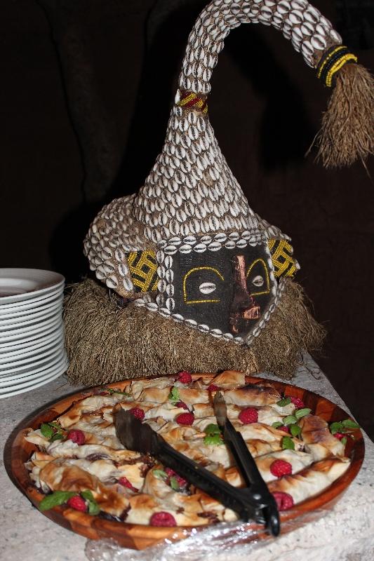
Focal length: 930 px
Prompt: How much greater is the camera distance to point (32, 354) than to the round wooden tray seen at (177, 534) (cm)?
Response: About 51.2 cm.

Prompt: I'd like to know which is nearer the camera: the black tong handle seen at (208, 482) or the woven grass base seen at (173, 342).
Response: That would be the black tong handle.

Prompt: Depth order question: does point (360, 98) come after the mint leaf sprig seen at (65, 498) going away from the camera? (yes/no)
Response: yes

Prompt: how far apart the black tong handle seen at (208, 482) and the metal serving tongs seen at (203, 478)
Use cm.
Response: About 0.8 cm.

Prompt: camera to the metal serving tongs seen at (203, 478) distance pls
Use cm.
Response: Depth: 97.0 cm.

Prompt: How far away from the viewer does point (143, 209) sit (cm)?
Response: Approximately 144.0 cm.

Prompt: How far is point (102, 431) from where the picture was taken (cm)?
Response: It's roughly 116.3 cm from the lens.

